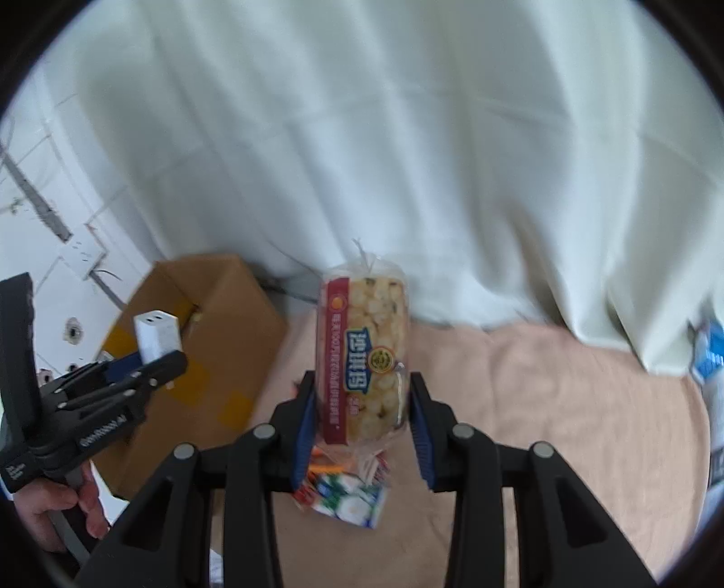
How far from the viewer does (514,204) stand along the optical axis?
20.4 centimetres

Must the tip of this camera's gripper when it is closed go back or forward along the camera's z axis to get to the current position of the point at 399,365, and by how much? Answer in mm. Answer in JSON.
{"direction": "back", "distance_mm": 30}

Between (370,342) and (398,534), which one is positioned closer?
(370,342)

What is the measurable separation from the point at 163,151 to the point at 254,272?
264mm

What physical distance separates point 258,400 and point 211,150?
13.03 inches

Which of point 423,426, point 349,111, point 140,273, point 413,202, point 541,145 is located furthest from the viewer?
point 140,273

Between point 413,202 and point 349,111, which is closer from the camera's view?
point 349,111

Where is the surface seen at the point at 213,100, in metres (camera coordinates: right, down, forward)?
(-0.142, -0.200, 0.183)

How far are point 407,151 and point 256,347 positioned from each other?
0.308 metres

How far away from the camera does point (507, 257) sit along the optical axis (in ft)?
0.969

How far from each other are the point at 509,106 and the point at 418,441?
0.208 m

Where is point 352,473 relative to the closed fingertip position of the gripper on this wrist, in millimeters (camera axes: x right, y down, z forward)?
(-11, 138, 132)

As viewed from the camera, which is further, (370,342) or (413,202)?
(413,202)

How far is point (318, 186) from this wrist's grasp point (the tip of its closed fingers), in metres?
0.220

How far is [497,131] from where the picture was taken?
0.159m

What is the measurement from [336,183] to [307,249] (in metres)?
0.097

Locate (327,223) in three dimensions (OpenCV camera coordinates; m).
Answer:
(-0.039, -0.098, 0.305)

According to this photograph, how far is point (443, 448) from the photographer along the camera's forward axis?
74mm

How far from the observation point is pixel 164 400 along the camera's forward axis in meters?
0.227

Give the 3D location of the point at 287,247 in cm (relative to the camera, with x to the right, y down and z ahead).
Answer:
(-9.3, -7.8, 33.5)

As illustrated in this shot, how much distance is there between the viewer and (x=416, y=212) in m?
0.301

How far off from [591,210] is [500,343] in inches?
8.31

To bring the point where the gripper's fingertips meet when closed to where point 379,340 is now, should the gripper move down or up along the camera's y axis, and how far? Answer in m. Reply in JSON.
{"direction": "up", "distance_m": 0.025}

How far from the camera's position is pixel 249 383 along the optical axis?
35.2 centimetres

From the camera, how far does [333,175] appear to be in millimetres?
260

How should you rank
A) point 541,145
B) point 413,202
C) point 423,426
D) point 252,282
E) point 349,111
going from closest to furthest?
point 423,426
point 541,145
point 349,111
point 413,202
point 252,282

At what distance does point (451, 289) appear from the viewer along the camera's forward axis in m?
0.384
